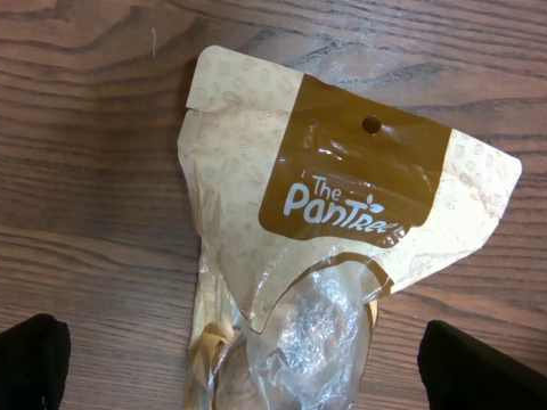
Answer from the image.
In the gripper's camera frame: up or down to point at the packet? up
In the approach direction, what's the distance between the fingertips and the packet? around 2.5 inches
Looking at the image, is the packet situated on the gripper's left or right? right
